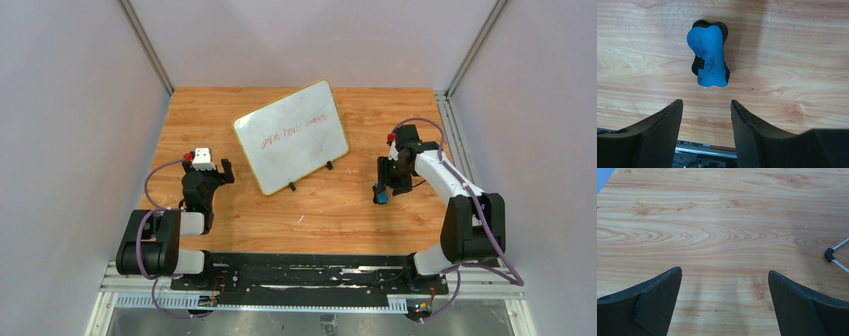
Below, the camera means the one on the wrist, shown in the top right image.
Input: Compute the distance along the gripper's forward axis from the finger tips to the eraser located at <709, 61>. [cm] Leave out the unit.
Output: 3.8
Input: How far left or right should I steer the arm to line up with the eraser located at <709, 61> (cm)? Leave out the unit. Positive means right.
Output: 0.2
